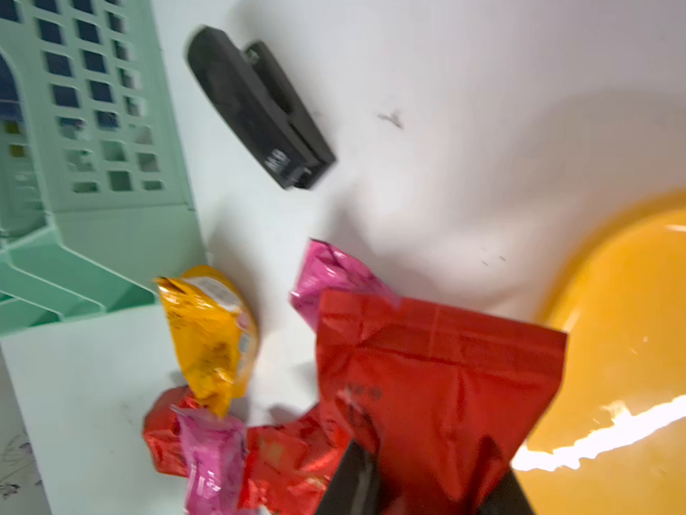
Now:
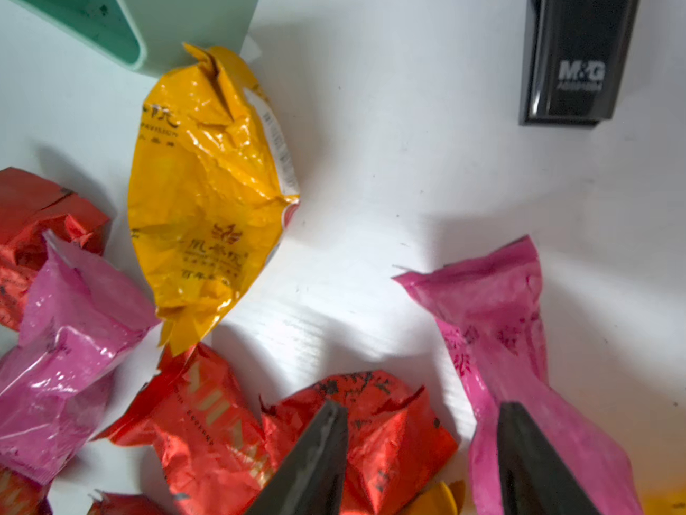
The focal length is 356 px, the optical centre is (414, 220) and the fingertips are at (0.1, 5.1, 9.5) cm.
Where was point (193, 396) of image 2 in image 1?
[263, 453]
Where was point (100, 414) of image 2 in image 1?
[232, 491]
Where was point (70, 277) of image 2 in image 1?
[188, 422]
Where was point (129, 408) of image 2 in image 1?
[242, 482]
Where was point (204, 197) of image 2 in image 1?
[205, 338]
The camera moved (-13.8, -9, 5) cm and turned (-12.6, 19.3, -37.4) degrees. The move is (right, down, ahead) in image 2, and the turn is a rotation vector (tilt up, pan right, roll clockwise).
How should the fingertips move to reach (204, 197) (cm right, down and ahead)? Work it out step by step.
In image 1: (205, 338)
Lens distortion: small
Corrected for the turn = (205, 338) rotated by (12.6, -19.3, 37.4) degrees = (-12, 39)
Shift in x = -12 - 204 = -216 px
Pixels from centre = -12 - 414 = -426 px
Depth = (focal length * move right - pixels from centre * move ahead) / shift = (356 * (-13.8) - (-426) * 5) / (-216) = (-4912.8 - (-2130)) / (-216) = -2782.8 / (-216) = 12.9 cm
Right of the camera = (x - centre x) * depth / focal length = (204 - 414) * 12.9 / 356 = -7.6 cm
Down from the camera = (y - centre y) * depth / focal length = (197 - 220) * 12.9 / 356 = -0.8 cm
Offset = (right, down, depth) - fingertips = (-7.6, -0.8, 12.9) - (0.1, 5.1, 9.5) = (-7.7, -5.9, 3.4) cm
Would closing now pinch that exact spot? no
